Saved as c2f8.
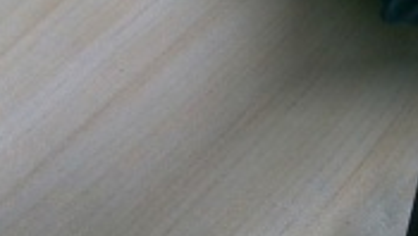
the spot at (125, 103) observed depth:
0.113 m
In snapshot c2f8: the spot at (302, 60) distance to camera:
0.127 m
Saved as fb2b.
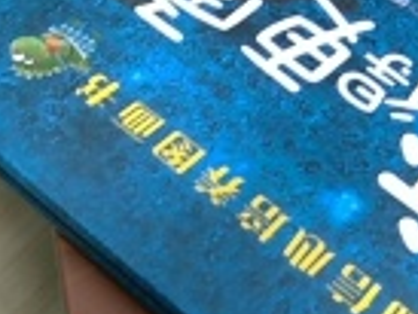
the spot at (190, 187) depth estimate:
0.103 m
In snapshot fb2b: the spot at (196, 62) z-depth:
0.124 m
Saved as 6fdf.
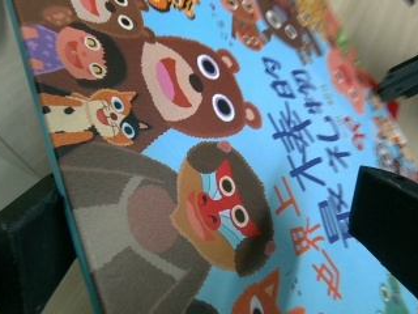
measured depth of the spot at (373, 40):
0.333 m
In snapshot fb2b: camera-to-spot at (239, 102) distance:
0.117 m
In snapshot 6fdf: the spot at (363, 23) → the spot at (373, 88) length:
0.130 m
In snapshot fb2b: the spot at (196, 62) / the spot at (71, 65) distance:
0.022 m
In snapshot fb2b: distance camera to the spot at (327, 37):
0.135 m
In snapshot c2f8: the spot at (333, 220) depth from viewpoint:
0.108 m
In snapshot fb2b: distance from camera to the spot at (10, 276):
0.141 m
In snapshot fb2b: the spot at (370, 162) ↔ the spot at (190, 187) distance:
0.031 m
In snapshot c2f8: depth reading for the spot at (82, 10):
0.124 m
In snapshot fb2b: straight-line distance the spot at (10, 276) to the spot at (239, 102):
0.064 m
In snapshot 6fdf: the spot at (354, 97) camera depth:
0.225 m
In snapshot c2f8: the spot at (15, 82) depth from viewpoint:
0.111 m
